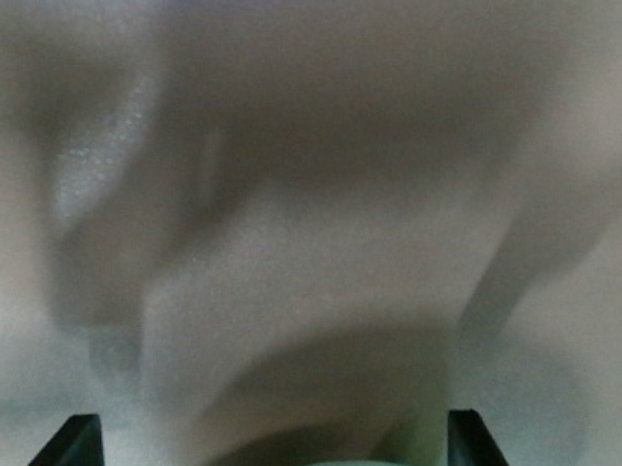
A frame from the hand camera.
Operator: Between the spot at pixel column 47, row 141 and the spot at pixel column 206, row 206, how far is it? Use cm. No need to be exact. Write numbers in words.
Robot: Three centimetres
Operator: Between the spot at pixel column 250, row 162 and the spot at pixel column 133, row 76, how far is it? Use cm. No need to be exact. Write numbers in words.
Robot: Three centimetres
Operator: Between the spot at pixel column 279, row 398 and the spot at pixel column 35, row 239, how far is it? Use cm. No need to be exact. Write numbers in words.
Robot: Eight centimetres
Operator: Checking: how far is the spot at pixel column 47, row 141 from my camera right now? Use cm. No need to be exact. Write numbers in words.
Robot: Eleven centimetres
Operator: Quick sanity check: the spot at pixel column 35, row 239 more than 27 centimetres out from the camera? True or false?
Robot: False
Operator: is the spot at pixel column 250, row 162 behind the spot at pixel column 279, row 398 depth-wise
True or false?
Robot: False
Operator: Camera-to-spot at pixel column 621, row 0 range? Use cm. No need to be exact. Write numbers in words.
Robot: Ten centimetres
